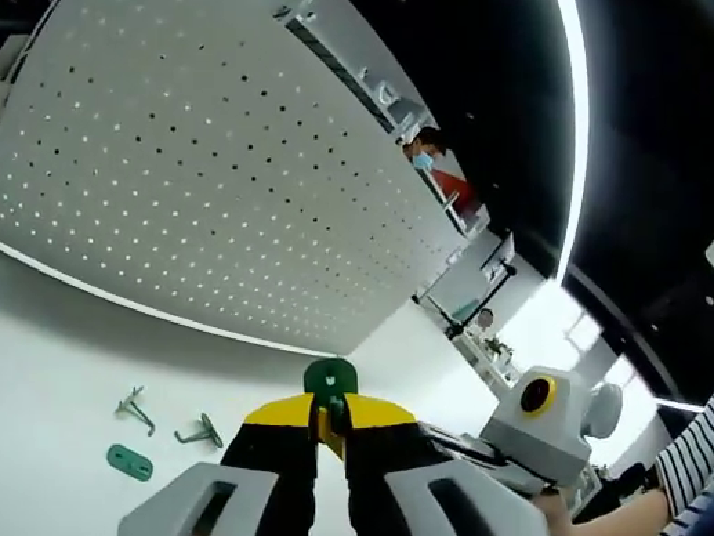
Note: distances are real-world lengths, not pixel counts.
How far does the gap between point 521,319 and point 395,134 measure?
4077 mm

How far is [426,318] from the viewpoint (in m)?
1.931

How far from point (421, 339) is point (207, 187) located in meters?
1.280

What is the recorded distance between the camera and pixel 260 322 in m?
0.434

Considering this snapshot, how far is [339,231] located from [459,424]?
0.806 meters

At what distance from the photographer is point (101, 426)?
0.524 ft

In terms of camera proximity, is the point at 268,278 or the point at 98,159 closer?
the point at 98,159

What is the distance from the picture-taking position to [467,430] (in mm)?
834

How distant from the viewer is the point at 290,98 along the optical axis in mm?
251

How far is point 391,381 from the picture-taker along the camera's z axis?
737 mm

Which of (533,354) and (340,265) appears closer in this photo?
(340,265)

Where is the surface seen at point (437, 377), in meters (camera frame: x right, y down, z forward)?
(0.318, 0.426, 1.057)

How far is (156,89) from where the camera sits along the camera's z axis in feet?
0.579

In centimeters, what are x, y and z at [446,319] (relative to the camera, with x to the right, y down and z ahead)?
(68.1, 39.0, 211.7)

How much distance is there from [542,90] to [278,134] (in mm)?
2687

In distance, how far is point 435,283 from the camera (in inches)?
197.83
